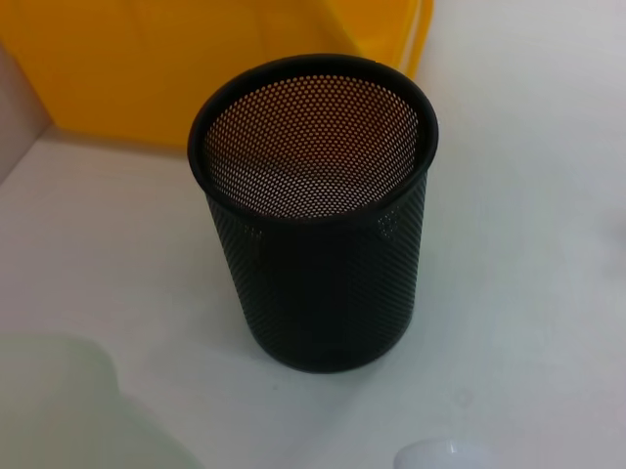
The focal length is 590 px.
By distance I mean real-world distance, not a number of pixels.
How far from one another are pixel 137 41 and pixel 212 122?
97 millimetres

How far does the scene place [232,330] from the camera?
0.273 m

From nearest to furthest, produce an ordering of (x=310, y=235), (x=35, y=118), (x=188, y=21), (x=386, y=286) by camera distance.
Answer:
(x=310, y=235)
(x=386, y=286)
(x=188, y=21)
(x=35, y=118)

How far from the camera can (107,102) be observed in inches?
12.94

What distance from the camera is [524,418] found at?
0.237m

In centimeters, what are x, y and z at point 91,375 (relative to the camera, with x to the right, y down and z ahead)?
(-9.5, 6.1, 26.5)

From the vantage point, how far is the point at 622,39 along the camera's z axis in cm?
37.5

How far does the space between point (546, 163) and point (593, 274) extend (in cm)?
7.1

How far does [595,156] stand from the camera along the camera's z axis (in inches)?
12.50

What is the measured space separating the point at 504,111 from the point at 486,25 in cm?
8.5

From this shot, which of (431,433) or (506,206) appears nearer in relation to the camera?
(431,433)

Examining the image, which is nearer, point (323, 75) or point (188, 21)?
point (323, 75)

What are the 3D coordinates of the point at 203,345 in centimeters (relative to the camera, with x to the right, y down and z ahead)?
(-4.6, 4.9, 26.9)

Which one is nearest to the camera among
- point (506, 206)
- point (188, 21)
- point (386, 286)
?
point (386, 286)

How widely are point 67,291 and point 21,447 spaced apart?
76 mm

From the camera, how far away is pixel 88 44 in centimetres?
29.4

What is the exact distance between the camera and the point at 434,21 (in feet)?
1.329

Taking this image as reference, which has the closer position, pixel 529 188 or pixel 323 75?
pixel 323 75

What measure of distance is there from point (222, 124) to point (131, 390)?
0.123 meters

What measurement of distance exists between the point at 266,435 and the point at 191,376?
0.143 ft

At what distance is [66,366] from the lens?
26.9cm

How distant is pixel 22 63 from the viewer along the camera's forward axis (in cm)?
32.2

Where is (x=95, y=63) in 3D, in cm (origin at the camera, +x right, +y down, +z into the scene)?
(-10.6, -8.8, 30.4)
